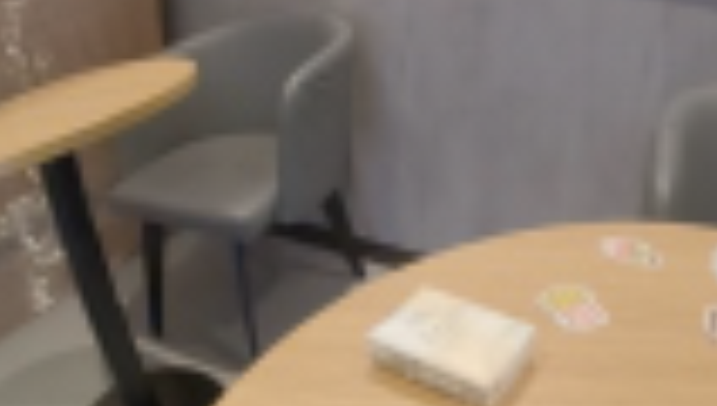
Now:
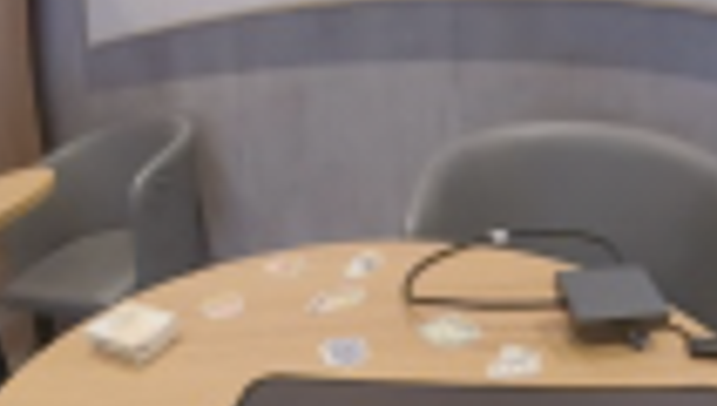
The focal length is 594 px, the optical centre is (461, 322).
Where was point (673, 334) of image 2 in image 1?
out of view
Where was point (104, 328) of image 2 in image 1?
[406, 337]
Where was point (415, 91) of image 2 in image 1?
[620, 25]
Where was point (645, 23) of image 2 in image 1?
out of view
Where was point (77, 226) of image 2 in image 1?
[201, 126]
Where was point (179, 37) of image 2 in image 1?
out of view
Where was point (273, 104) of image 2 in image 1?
[450, 16]
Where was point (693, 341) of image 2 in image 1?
out of view
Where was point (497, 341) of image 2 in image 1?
out of view
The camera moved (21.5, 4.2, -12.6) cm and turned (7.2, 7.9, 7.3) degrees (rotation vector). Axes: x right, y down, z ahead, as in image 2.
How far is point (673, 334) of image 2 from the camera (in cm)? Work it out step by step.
Same point in image 1: out of view, so can't triangulate
Depth ~ 41.6 cm
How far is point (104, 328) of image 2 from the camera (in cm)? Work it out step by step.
Same point in image 1: (406, 337)
Lens distortion: too large to triangulate
Depth ~ 39.4 cm
